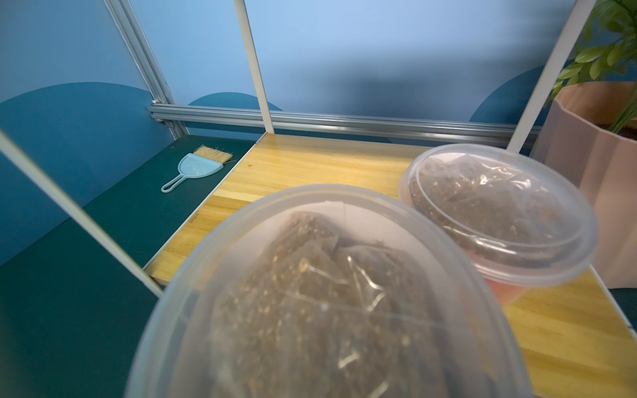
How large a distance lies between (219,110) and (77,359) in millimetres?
487

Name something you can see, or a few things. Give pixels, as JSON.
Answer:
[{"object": "seed container", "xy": [327, 292]}]

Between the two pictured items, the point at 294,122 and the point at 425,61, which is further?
the point at 294,122

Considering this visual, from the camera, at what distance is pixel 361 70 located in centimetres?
44.8

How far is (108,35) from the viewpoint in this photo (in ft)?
1.645

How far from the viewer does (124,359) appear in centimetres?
26.7

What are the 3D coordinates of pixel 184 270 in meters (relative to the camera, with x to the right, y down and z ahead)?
(-0.043, 0.024, 0.072)

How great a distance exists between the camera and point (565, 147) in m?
0.247

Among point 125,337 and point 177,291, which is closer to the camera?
point 177,291

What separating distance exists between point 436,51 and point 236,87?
44.7 cm

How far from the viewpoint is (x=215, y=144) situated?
25.17 inches

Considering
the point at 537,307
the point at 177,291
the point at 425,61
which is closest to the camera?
the point at 177,291

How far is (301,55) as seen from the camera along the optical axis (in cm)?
46.7

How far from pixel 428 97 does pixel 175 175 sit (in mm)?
596

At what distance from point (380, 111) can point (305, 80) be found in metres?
0.176

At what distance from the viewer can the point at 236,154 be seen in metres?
0.593

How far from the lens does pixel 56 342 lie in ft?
0.936

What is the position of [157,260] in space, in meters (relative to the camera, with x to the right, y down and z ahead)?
(-0.123, 0.051, 0.170)
